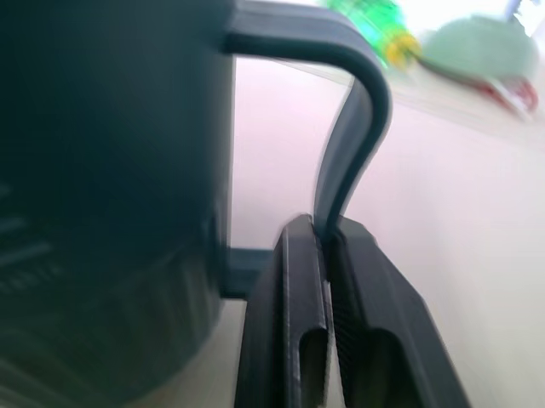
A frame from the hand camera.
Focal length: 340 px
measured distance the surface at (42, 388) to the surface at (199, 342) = 3.7 centimetres
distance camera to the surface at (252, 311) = 6.1 centimetres
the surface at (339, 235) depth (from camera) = 7.5 centimetres
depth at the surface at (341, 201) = 7.4 centimetres
